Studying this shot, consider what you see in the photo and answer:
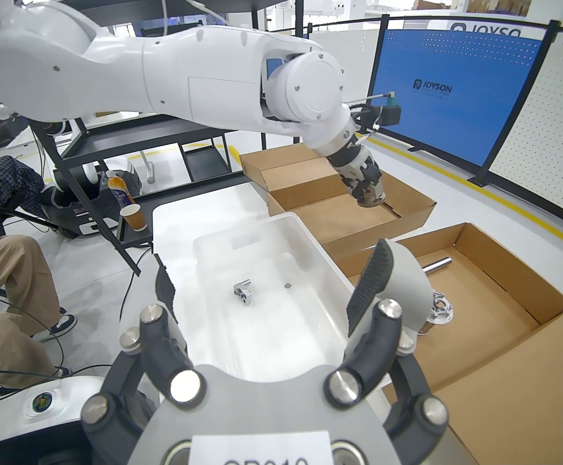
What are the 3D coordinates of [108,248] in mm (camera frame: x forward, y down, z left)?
(1305, 120, 1044)

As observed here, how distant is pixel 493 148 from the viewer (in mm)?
1416

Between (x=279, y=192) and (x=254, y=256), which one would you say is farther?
(x=279, y=192)

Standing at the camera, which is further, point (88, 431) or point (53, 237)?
point (53, 237)

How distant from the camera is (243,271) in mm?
410

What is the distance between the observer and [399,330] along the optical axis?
70mm

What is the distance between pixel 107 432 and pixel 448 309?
371 mm

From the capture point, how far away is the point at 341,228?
0.471m

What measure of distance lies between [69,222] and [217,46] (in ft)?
5.241

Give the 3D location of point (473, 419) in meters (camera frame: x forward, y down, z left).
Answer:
(0.178, 0.182, -0.192)

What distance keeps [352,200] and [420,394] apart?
0.520m

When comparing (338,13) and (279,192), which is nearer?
(279,192)

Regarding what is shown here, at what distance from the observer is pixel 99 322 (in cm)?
95.1

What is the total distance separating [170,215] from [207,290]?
0.275m

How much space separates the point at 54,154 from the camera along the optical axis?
575 millimetres

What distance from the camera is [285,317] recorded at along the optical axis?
0.339 m

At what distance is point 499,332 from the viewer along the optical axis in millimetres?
295
